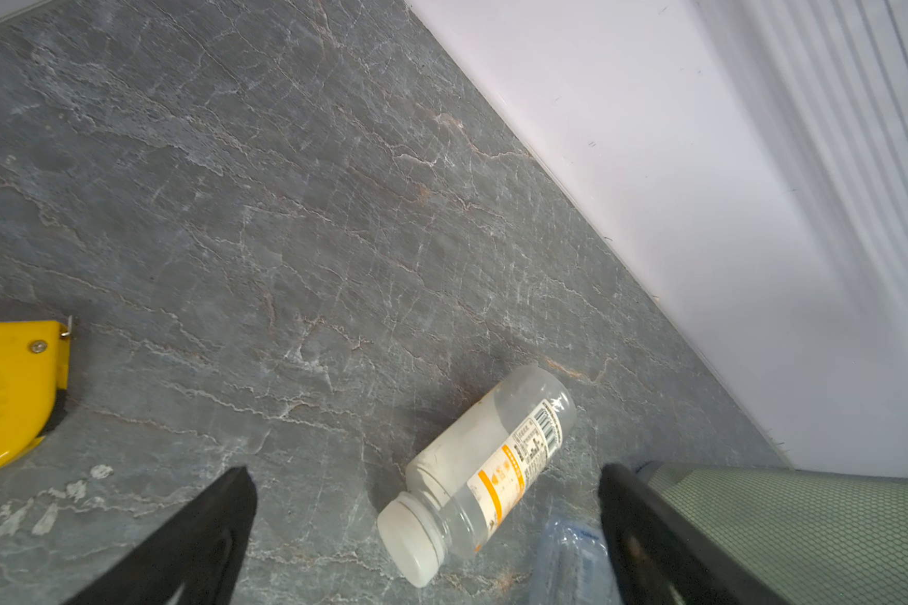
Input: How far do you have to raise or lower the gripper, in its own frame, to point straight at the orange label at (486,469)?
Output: Down by 3.5 inches
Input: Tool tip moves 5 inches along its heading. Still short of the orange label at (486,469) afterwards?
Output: No
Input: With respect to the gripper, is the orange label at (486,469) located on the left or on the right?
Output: Right
